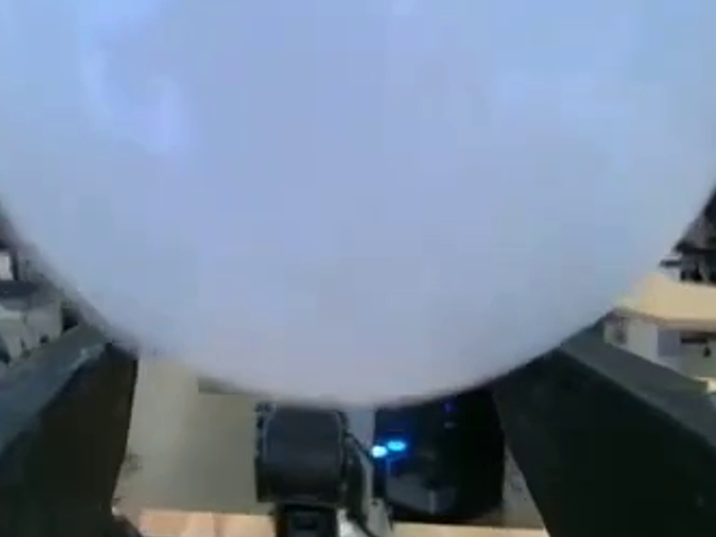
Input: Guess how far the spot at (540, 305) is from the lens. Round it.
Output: 7 cm
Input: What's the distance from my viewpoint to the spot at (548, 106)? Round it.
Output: 6 cm
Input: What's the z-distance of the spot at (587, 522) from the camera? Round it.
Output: 9 cm
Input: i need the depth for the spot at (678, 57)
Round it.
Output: 6 cm
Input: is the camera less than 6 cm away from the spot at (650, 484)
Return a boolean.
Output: false
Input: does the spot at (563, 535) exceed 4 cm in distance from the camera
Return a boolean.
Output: true
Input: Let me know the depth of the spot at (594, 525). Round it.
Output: 9 cm
